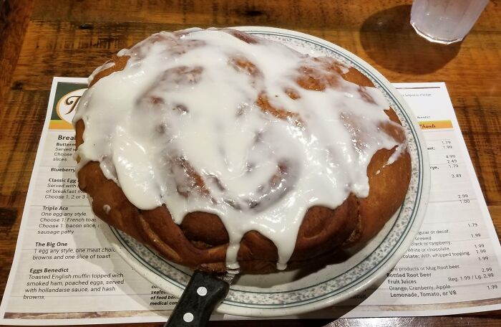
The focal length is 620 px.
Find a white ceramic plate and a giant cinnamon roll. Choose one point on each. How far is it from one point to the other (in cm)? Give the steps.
White ceramic plate: pixel (331, 276), depth ~ 49.8 cm
Giant cinnamon roll: pixel (237, 152), depth ~ 47.6 cm
Gap in the image plane ~ 12.5 cm
Depth gap = 49.8 - 47.6 = 2.2 cm
Straight-line distance = sqrt(gap in the image plane**2 + depth gap**2) = sqrt(12.5**2 + 2.2**2) = 12.7 cm
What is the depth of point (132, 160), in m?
0.476
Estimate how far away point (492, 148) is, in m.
0.645
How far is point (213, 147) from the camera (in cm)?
47.5
